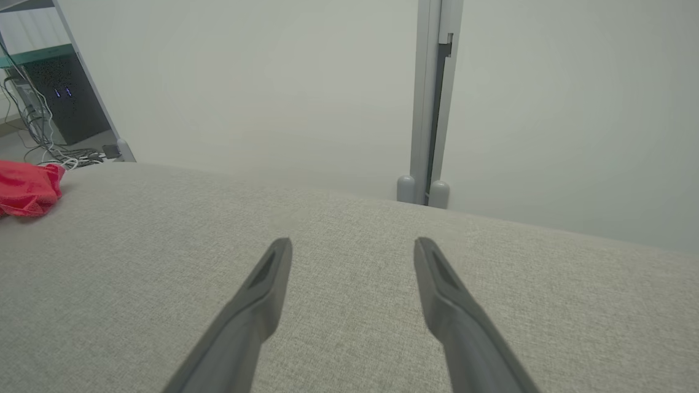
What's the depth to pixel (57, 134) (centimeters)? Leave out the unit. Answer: 170.8
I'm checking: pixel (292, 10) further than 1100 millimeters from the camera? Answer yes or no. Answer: No.
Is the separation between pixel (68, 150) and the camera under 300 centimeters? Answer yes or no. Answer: Yes.
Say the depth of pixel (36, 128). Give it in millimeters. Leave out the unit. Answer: 1703
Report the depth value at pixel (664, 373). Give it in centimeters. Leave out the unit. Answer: 15.8
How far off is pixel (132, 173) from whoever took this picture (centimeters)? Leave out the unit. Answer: 47.0
